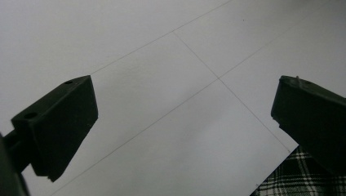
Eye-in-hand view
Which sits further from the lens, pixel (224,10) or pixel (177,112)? Pixel (224,10).
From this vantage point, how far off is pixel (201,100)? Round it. 8 inches.
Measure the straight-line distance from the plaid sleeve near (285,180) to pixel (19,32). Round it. 14 inches.
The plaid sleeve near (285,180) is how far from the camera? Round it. 7 inches.
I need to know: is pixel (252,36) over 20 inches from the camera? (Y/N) N.
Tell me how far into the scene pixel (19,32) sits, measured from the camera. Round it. 9 inches.
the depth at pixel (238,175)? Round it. 7 inches.
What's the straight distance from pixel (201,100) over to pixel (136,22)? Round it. 6 inches.
